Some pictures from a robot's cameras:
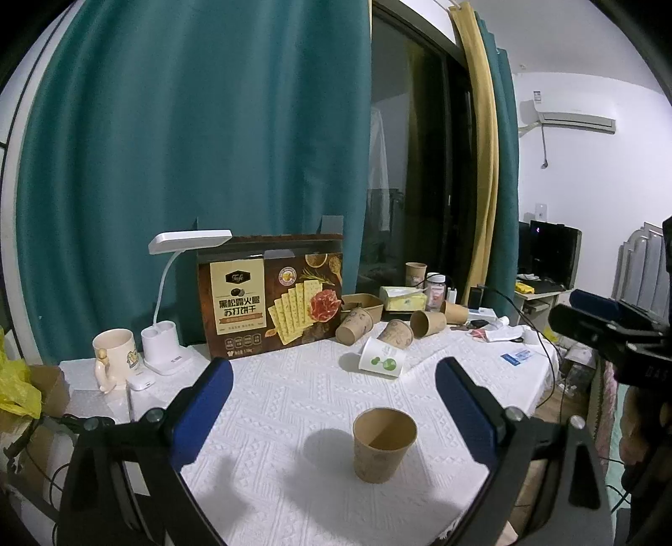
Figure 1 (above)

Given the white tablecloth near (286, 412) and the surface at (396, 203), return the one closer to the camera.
white tablecloth near (286, 412)
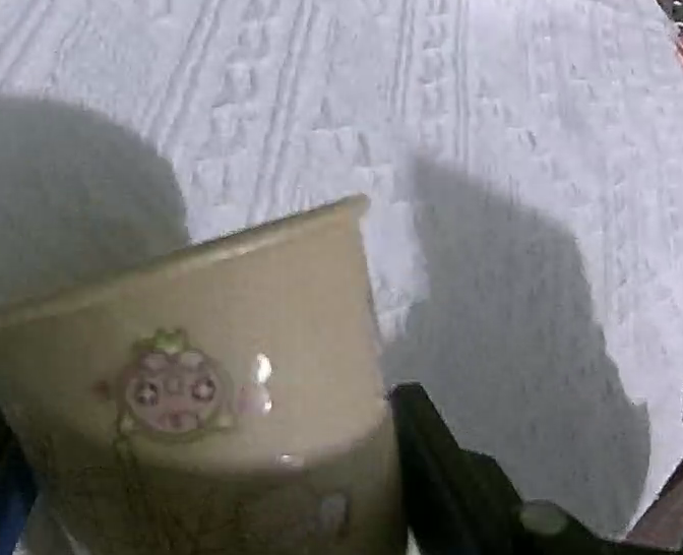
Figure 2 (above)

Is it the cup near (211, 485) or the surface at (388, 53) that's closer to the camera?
cup near (211, 485)
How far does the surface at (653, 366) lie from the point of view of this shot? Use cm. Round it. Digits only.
29
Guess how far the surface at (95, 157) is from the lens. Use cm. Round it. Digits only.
14
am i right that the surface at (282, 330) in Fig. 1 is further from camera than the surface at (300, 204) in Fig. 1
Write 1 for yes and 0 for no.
0
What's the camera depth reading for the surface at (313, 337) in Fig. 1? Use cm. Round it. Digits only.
62
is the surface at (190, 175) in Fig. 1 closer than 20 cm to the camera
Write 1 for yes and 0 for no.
0
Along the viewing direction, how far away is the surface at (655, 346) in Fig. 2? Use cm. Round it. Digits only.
29
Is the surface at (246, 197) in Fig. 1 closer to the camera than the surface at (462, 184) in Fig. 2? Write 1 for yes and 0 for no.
0
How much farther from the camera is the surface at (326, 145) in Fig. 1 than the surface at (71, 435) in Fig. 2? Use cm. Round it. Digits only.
53
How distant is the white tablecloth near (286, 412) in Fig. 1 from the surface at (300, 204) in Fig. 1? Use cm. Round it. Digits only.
51
